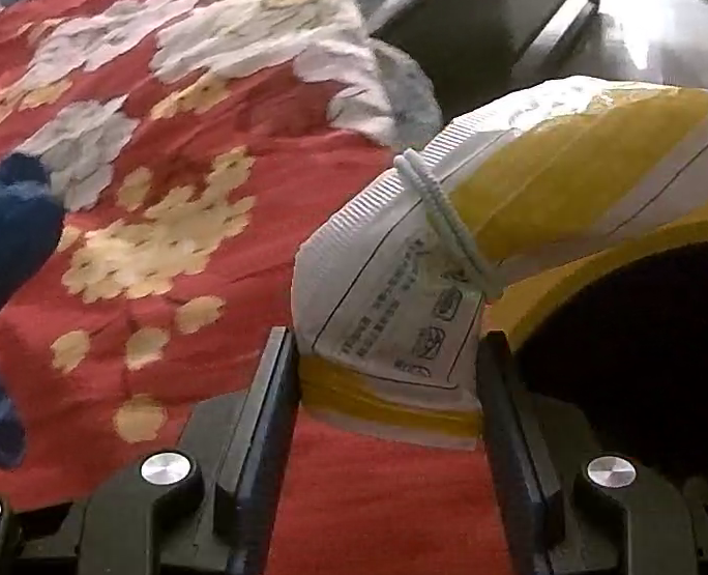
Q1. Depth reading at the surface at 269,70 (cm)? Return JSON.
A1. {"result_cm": 29.5}

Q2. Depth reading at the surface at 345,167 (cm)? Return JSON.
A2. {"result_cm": 24.4}

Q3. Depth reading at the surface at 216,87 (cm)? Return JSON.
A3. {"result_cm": 29.6}

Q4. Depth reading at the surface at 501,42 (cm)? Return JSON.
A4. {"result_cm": 94.8}

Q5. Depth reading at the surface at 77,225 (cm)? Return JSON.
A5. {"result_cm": 27.5}

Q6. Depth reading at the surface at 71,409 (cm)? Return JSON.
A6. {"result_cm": 19.7}

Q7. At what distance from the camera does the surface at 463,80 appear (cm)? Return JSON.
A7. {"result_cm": 88.6}

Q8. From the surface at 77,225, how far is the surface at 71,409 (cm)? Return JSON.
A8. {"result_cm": 11.0}

